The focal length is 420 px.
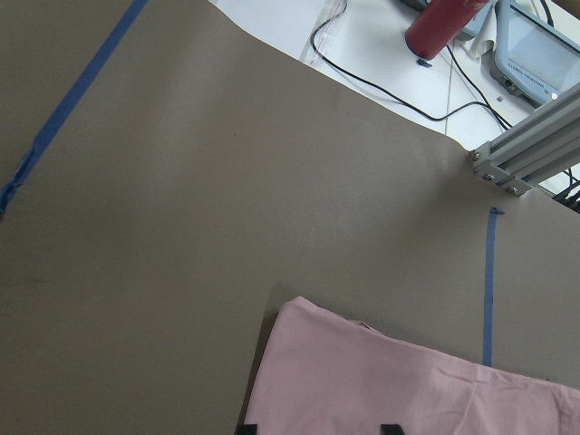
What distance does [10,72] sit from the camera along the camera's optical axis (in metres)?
0.305

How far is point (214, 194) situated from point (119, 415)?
0.165 metres

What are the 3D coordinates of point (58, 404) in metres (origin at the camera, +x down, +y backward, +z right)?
(0.107, -0.243, -0.134)

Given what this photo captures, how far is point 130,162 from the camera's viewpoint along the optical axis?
1.033 feet

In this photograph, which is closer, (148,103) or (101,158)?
(101,158)

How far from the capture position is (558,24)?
2.981 feet

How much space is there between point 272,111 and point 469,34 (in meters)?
0.515

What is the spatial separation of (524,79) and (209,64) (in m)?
0.598

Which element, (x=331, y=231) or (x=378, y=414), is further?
(x=331, y=231)

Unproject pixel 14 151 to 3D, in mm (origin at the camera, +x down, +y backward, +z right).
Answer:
(-46, -286, -188)

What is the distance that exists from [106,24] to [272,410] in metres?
0.331

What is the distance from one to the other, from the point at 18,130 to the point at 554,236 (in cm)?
52.7

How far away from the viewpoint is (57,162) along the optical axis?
294mm

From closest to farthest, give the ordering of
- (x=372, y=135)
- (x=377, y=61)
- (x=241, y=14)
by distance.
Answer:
1. (x=372, y=135)
2. (x=241, y=14)
3. (x=377, y=61)

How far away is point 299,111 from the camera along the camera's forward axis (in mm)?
398

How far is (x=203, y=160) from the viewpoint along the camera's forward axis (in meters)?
0.339

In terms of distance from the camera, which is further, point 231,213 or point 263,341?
point 231,213

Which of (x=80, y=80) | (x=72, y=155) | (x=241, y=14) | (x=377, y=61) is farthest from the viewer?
(x=377, y=61)

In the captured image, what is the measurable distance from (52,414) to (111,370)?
38 mm

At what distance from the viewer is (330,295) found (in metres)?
0.338

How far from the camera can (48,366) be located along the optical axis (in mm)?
248

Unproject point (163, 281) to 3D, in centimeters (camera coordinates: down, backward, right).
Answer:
(4.3, -29.2, -8.8)

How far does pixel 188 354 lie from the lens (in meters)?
0.281
